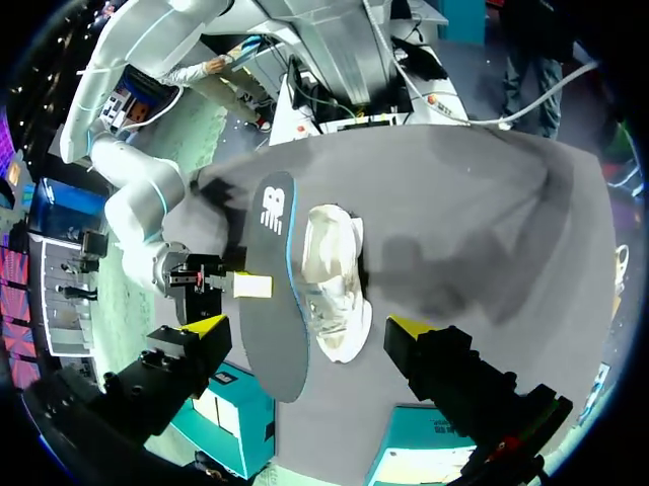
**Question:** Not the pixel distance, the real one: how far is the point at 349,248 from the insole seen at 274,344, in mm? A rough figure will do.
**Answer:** 189 mm.

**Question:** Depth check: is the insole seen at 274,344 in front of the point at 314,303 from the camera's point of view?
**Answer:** Yep.

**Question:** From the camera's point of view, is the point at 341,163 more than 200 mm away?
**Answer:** Yep.

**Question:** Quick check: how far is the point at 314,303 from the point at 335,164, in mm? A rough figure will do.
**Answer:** 319 mm.

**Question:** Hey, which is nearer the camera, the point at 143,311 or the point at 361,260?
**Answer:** The point at 361,260.

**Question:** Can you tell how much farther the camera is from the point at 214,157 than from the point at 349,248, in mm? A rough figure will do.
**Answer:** 1541 mm.

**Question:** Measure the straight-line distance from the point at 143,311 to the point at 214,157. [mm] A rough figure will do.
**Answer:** 2278 mm.

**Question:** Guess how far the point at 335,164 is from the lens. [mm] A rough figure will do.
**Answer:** 475 mm.

